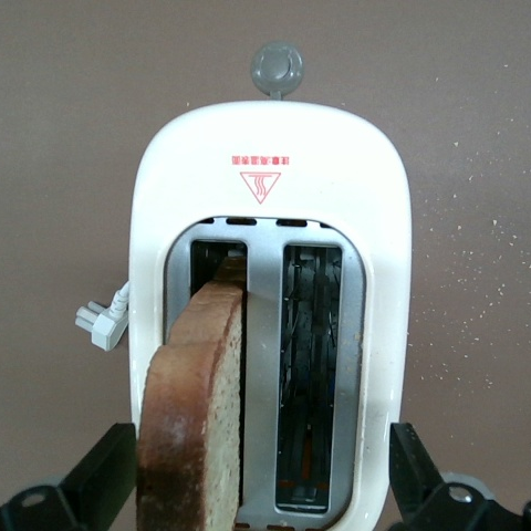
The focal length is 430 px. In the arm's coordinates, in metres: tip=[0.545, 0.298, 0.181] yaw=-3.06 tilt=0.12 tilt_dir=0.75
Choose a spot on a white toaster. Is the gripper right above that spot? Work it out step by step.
White toaster: at (271, 166)
Going straight down, the gripper lands at: (275, 393)
Offset right in the image ≈ 0.001 m
Offset up in the image ≈ 0.101 m
Image right, in the arm's axes = (cos(yaw), sin(yaw)) = (cos(-3.06), sin(-3.06)) = (-0.997, -0.082)
Image up, in the arm's axes = (-sin(yaw), cos(yaw)) = (0.082, -0.997)
Move = offset right * image right + offset up * image up = 0.001 * (-0.997, -0.082) + 0.101 * (0.082, -0.997) = (0.007, -0.101) m
Goal = tip + move = (0.545, 0.298) + (0.007, -0.101) = (0.552, 0.197) m
Distance to move = sqrt(0.007^2 + (-0.101)^2) = 0.101 m
Lined up (within 0.02 m)? 0.101 >= 0.02, so no
